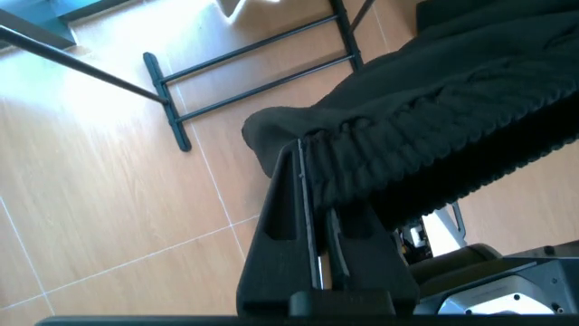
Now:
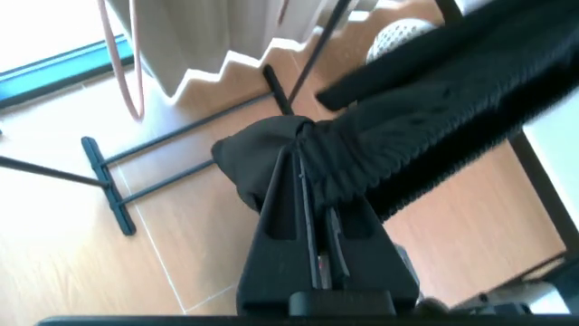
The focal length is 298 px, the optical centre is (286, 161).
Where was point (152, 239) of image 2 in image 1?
[205, 157]
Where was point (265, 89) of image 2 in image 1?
[327, 11]
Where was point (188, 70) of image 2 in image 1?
out of view
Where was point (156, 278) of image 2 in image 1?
[207, 192]
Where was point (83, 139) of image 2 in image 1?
[145, 54]
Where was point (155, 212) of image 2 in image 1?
[208, 132]
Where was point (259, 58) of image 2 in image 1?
out of view
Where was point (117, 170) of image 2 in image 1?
[175, 88]
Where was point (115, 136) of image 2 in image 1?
[174, 52]
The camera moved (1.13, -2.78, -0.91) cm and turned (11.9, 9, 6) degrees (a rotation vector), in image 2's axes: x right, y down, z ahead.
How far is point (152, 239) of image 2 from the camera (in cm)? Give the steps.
In image 1: (205, 157)
Lens distortion: small
Without the rotation = (205, 157) rotated by (-11.9, -9, -6) degrees = (153, 233)
Parallax in y = 233 - 239 = -6 px, too small to triangulate
Depth by eye ~ 114.4 cm
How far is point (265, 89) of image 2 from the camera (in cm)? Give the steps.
In image 1: (327, 11)
Lens distortion: small
Without the rotation = (327, 11) rotated by (-11.9, -9, -6) degrees = (267, 82)
Parallax in y = 82 - 89 = -7 px, too small to triangulate
Depth by eye ~ 130.7 cm
